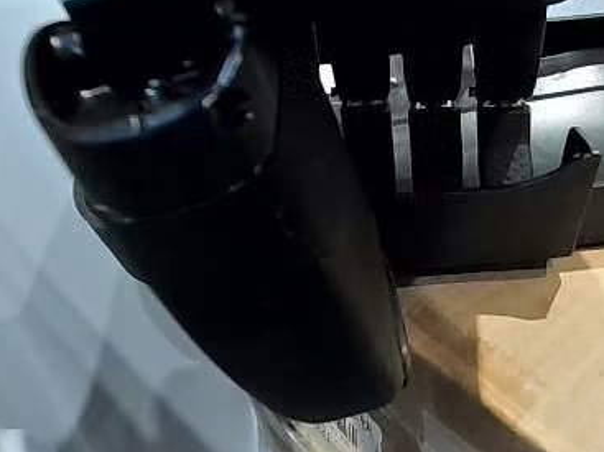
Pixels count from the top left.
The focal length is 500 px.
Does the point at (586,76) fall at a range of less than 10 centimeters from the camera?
no
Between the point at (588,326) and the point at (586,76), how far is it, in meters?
About 0.157 meters apart.
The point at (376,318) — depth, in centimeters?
The camera is 7.6 centimeters from the point at (376,318).
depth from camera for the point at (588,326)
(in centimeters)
It's 11.5 centimeters away.
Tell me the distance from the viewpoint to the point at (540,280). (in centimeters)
The camera is 12.6 centimeters from the point at (540,280).
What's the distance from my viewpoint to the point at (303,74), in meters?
0.060 meters or so.
